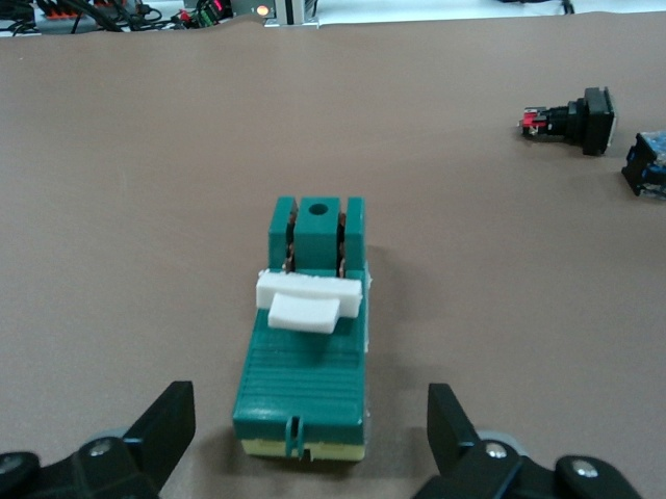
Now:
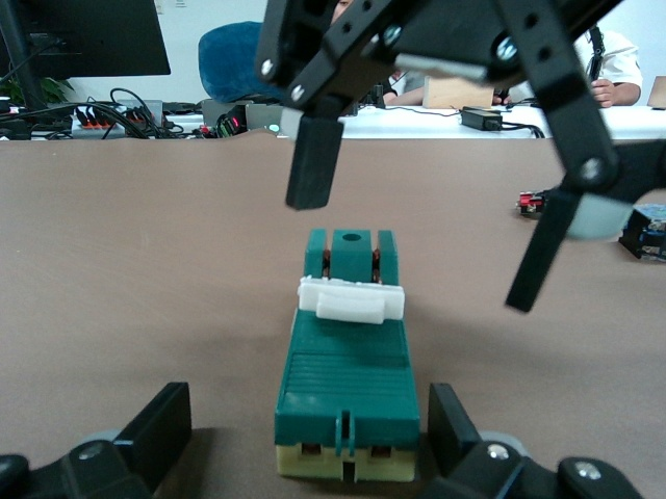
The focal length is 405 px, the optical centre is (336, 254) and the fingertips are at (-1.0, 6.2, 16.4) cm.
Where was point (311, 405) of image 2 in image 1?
[264, 410]
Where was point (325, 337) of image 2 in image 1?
[284, 332]
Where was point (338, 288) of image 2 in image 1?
[294, 287]
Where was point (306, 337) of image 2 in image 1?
[266, 330]
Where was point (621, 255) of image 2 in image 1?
[621, 190]
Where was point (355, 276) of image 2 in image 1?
[318, 260]
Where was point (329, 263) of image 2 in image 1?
[293, 241]
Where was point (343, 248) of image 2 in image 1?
[308, 228]
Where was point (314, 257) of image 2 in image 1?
[278, 237]
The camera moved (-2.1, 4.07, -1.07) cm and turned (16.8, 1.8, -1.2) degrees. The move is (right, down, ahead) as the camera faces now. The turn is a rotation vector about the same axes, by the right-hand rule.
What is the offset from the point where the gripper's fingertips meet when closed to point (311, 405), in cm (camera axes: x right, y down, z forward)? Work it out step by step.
Same point in image 1: (264, 410)
Lens distortion: small
Without the rotation = (264, 410) rotated by (-16.8, -1.8, 1.2) degrees = (231, 569)
Disparity in y = 569 - 405 = 164 px
Pixels from centre = 569 - 254 = 315 px
Depth = (focal length * move down - pixels from centre * move ahead) / disparity = (405 * 4.07 - 315 * (-1.07)) / 164 = (1648.35 - (-337.05)) / 164 = 1985.4 / 164 = 12.1 cm
Right of the camera = (x - centre x) * depth / focal length = (311 - 336) * 12.1 / 405 = -0.7 cm
Down from the camera = (y - centre y) * depth / focal length = (405 - 254) * 12.1 / 405 = 4.5 cm
From the fingertips = (right, down, depth) - fingertips = (-0.7, 4.5, 12.1) - (-1.0, 6.2, 16.4) = (0.3, -1.7, -4.3) cm
Would closing now pinch that exact spot? no
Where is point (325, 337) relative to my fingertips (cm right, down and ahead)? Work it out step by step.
Same point in image 1: (284, 332)
Lens distortion: small
Without the rotation = (284, 332) rotated by (-16.8, -1.8, 1.2) degrees = (261, 466)
Disparity in y = 466 - 337 = 129 px
Pixels from centre = 466 - 254 = 212 px
Depth = (focal length * move down - pixels from centre * move ahead) / disparity = (405 * 4.07 - 212 * (-1.07)) / 129 = (1648.35 - (-226.84)) / 129 = 1875.19 / 129 = 14.5 cm
Right of the camera = (x - centre x) * depth / focal length = (325 - 336) * 14.5 / 405 = -0.4 cm
Down from the camera = (y - centre y) * depth / focal length = (337 - 254) * 14.5 / 405 = 3.0 cm
From the fingertips = (right, down, depth) - fingertips = (-0.4, 3.0, 14.5) - (-1.0, 6.2, 16.4) = (0.6, -3.2, -1.9) cm
Would closing now pinch that exact spot? no
